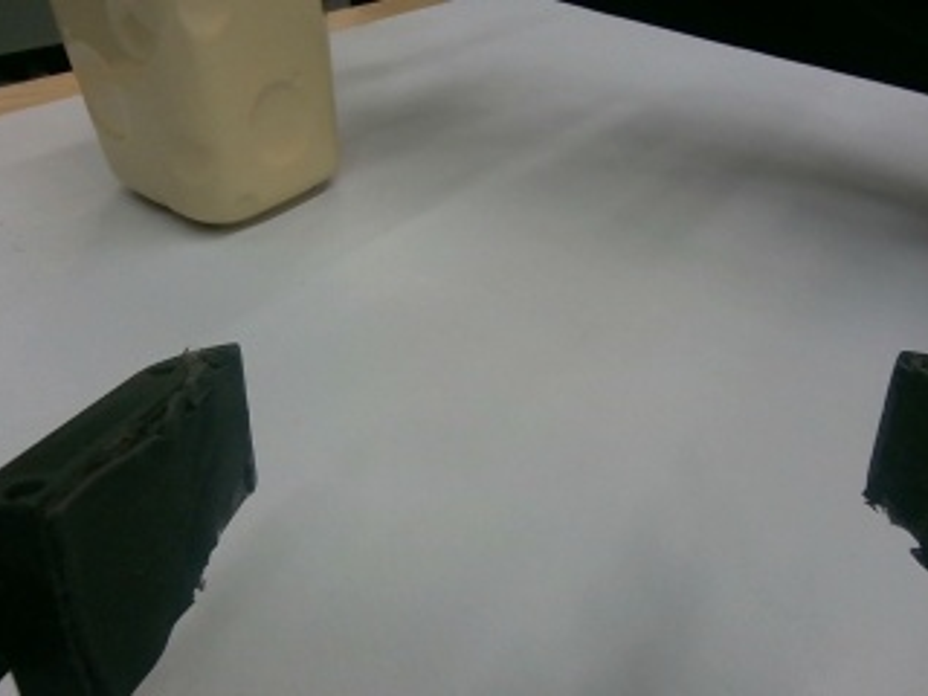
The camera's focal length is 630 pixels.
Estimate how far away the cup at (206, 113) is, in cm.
25.6
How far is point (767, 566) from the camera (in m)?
0.173
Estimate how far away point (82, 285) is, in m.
0.239
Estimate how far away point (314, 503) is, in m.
0.176
